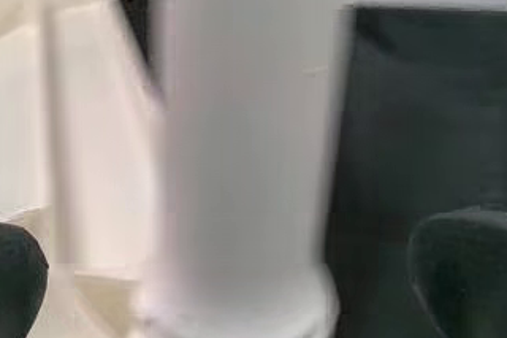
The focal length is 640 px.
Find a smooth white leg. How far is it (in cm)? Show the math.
Position in the image: (236, 305)
Edges: (162, 156), (327, 162)
Size in the image = √((327 − 162)² + (162 − 156)²) = 165 px
Real size ≈ 3.7 cm
Distance from the camera = focal length × real size ÷ size in the image = 640 × 3.7 ÷ 165 = 14.4 cm
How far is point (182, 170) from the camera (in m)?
0.137
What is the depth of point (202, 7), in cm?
12.0
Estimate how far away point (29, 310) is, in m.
0.093
